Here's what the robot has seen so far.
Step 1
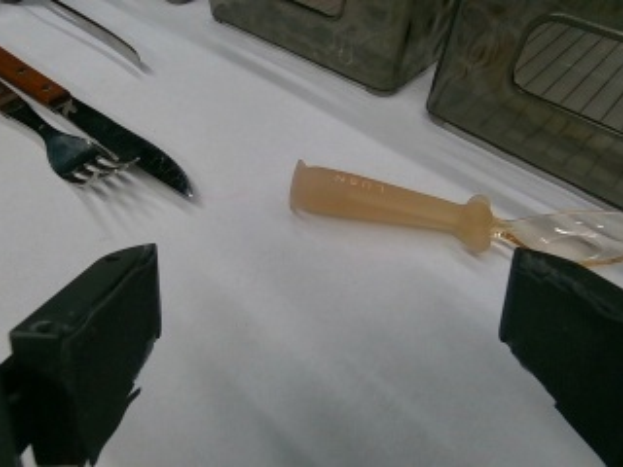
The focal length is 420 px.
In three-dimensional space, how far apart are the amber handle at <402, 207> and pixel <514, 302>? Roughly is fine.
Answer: Approximately 8 centimetres
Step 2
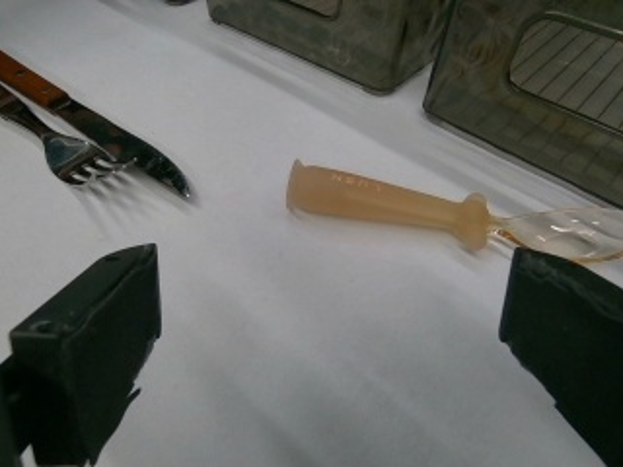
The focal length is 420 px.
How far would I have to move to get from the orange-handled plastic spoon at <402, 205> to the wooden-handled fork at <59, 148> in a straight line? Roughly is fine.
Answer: Approximately 16 centimetres
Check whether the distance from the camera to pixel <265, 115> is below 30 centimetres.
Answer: Yes
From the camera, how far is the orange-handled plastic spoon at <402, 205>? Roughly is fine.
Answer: Approximately 17 centimetres
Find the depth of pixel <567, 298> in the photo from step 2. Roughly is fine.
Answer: Approximately 8 centimetres
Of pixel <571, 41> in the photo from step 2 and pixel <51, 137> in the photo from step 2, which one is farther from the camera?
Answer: Pixel <571, 41> in the photo from step 2
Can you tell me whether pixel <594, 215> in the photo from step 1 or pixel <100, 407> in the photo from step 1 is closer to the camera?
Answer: Pixel <100, 407> in the photo from step 1
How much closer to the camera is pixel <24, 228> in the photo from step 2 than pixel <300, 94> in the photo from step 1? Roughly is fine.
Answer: 6 centimetres
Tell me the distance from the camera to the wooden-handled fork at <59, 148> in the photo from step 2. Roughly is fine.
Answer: Approximately 19 centimetres
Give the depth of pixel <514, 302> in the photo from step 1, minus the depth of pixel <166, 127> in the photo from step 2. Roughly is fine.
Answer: -12 centimetres
